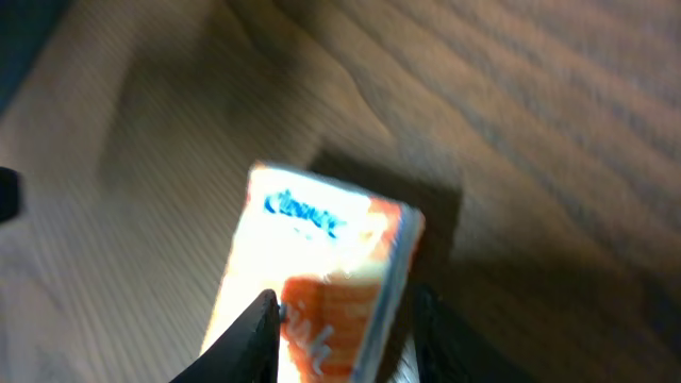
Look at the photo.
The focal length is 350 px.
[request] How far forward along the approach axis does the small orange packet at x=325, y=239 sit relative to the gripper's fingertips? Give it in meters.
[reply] 0.007 meters
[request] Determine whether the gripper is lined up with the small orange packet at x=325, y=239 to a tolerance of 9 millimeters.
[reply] no
